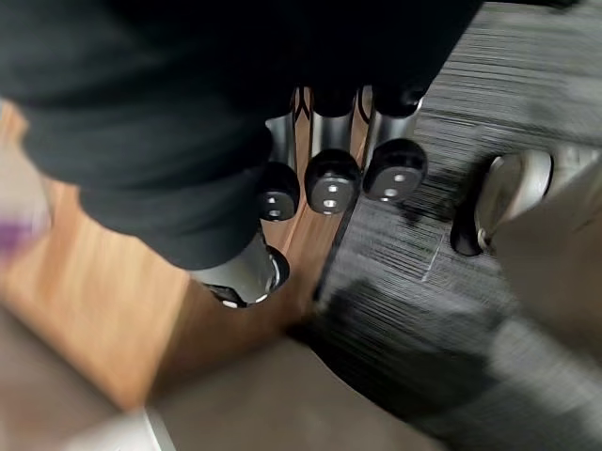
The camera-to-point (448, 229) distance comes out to 560 mm.
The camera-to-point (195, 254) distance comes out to 76 mm.
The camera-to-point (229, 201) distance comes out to 67 mm.
